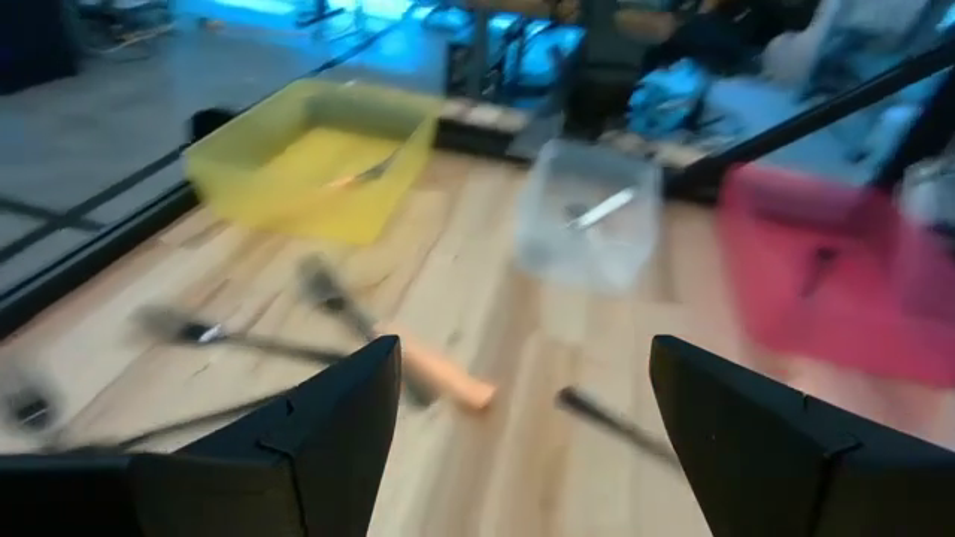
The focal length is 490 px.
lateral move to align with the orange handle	1.6 in left
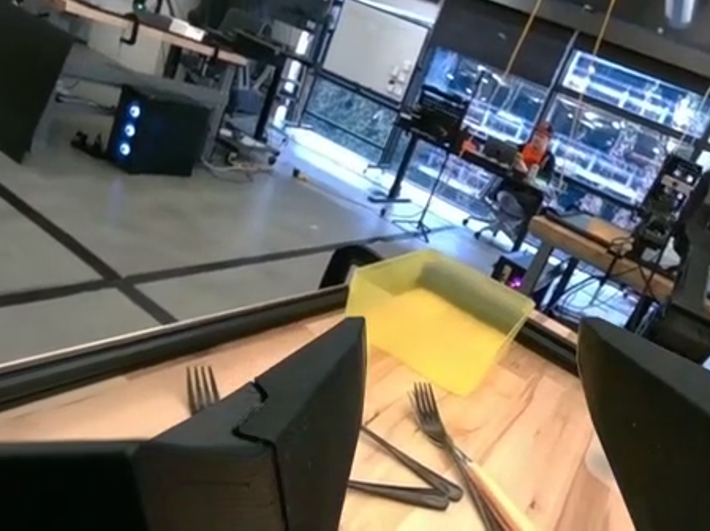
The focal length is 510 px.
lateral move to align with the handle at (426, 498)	0.4 in left
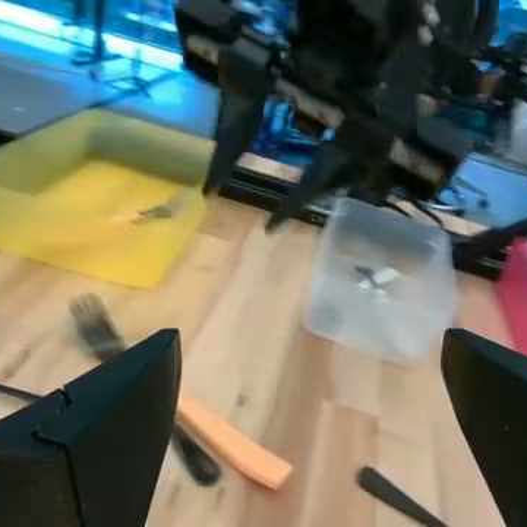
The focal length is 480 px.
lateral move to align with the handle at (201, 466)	2.1 in left
